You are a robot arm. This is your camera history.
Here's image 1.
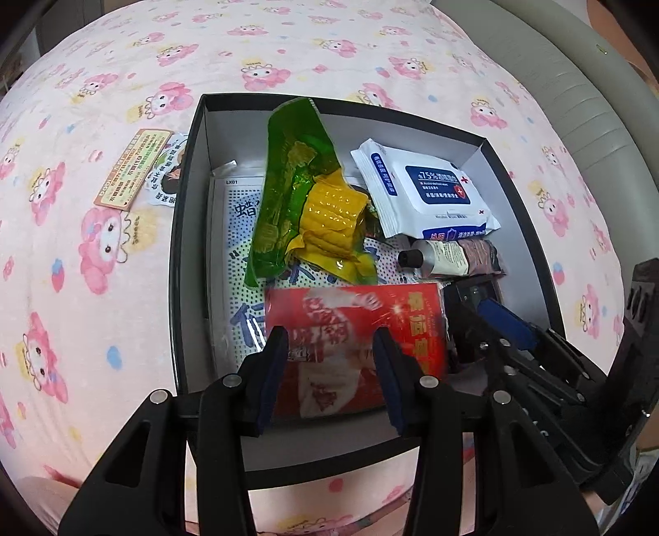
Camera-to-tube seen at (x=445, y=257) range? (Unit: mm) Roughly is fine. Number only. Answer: 195
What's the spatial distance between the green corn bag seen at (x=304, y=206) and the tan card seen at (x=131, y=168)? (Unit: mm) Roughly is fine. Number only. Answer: 205
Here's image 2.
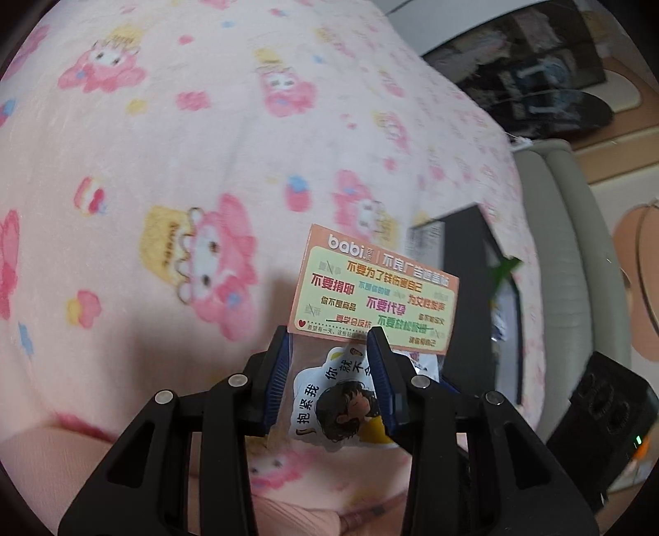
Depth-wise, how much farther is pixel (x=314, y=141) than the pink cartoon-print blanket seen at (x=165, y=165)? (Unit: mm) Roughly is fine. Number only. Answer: 98
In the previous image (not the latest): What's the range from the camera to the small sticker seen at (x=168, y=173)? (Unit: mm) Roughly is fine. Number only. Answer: 204
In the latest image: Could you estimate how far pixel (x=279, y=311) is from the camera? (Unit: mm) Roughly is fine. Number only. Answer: 179
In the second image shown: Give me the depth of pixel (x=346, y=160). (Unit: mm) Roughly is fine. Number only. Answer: 256
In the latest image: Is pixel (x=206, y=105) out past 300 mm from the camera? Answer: Nope
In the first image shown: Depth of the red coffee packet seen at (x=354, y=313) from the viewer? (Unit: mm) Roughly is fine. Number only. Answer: 172
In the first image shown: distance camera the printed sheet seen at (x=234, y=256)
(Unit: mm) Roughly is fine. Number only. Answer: 176
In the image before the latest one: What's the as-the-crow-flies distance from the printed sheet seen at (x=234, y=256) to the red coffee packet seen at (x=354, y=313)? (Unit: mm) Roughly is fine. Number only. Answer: 95
